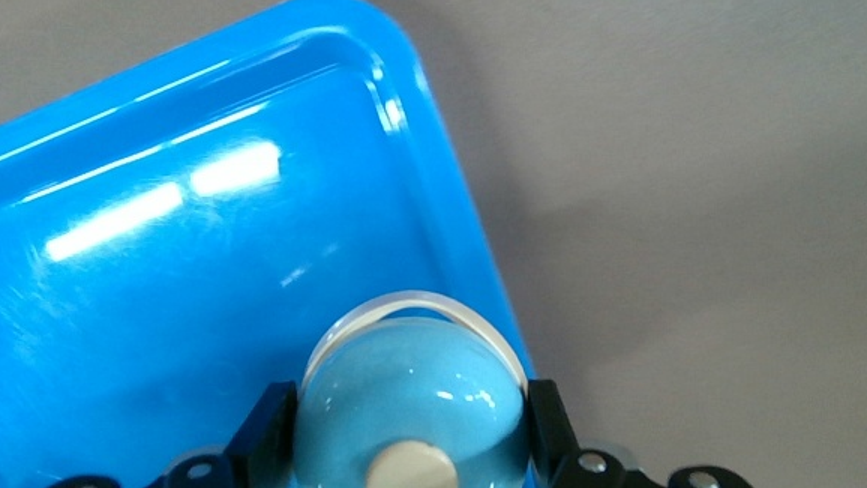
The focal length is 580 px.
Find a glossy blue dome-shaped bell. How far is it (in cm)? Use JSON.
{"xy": [410, 446], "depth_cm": 11.9}
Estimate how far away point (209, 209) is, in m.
0.248
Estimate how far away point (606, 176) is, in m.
0.230
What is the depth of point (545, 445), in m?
0.122
